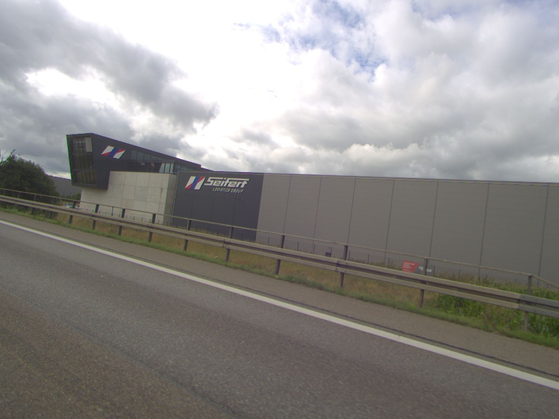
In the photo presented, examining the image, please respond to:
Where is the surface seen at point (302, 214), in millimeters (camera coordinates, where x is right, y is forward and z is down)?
(4766, 69914, 1089)

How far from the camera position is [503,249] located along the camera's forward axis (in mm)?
48461

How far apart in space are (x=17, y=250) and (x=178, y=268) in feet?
11.4

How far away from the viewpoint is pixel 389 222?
59.1m

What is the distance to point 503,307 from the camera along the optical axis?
6.81 metres

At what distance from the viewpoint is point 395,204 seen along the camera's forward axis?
193 feet

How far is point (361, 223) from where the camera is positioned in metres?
62.1

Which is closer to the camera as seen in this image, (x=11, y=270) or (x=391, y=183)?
(x=11, y=270)

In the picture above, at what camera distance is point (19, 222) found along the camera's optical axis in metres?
13.9

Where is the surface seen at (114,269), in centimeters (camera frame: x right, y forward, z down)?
(-343, 739, 120)

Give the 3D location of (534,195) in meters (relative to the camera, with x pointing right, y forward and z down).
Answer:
(36.40, 47.00, -1.96)

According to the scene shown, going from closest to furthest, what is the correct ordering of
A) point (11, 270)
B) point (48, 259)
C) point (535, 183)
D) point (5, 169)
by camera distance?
point (11, 270) → point (48, 259) → point (5, 169) → point (535, 183)

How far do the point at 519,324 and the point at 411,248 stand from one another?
153ft

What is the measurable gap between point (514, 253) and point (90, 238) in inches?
2126

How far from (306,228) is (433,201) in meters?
24.6

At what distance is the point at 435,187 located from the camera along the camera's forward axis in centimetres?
5521

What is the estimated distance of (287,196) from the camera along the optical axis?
72.5 meters

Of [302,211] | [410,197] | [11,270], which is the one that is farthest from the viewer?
[302,211]

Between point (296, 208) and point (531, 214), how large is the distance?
4034cm

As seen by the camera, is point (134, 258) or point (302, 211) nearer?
point (134, 258)

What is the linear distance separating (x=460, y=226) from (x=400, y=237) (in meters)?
9.55

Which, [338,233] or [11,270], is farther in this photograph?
[338,233]

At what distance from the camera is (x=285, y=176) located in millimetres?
73301
